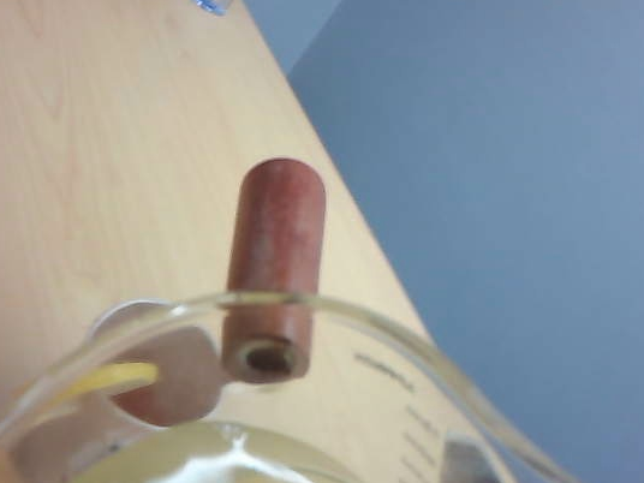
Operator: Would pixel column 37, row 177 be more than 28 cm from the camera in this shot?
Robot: yes
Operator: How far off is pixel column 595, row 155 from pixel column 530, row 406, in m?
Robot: approximately 0.720 m
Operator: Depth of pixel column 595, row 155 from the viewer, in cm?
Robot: approximately 148.7 cm
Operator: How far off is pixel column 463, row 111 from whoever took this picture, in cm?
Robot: approximately 183.0 cm
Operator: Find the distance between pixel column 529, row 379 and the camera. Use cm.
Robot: approximately 153.7 cm
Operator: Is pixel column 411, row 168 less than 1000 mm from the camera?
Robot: no
